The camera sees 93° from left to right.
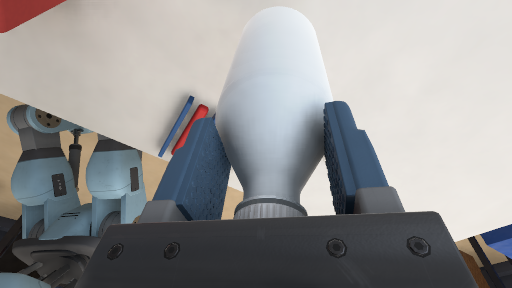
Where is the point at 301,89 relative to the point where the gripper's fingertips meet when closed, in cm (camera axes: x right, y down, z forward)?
(1.4, -2.4, -1.1)

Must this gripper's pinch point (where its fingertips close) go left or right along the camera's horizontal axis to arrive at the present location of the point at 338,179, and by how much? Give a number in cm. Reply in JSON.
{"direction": "right", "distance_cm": 2.1}

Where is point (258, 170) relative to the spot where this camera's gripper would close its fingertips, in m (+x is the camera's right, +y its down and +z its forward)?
(-0.007, 0.015, -0.023)

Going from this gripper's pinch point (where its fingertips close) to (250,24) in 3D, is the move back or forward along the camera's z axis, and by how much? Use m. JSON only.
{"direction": "forward", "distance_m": 0.067}

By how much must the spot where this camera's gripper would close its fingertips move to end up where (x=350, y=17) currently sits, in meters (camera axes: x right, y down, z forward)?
(0.106, -0.150, 0.161)

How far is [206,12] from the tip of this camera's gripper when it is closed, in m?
0.238

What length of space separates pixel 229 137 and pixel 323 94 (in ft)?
0.178

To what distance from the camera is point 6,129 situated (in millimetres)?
1664

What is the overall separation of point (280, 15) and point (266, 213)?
0.160m

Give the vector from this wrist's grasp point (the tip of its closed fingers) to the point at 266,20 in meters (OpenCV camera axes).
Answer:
(-0.001, -0.090, 0.053)

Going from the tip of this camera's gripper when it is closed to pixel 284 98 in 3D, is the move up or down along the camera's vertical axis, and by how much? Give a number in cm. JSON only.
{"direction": "up", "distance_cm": 1.9}

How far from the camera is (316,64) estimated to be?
0.147 meters

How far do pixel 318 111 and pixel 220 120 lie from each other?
53 millimetres

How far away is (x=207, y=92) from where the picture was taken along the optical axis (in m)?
0.376

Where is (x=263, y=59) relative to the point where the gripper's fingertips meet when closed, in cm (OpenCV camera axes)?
(-0.4, -4.4, 0.4)

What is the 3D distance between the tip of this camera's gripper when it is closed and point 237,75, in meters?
0.040

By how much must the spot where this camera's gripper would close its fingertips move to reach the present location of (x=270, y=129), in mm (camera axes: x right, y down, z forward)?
(-2, -3, -19)

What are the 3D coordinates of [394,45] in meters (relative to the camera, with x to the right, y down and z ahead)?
(0.179, -0.128, 0.313)

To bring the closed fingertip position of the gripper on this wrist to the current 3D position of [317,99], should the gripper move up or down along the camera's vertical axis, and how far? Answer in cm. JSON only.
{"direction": "up", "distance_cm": 1.9}

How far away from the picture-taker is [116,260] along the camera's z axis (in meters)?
0.067
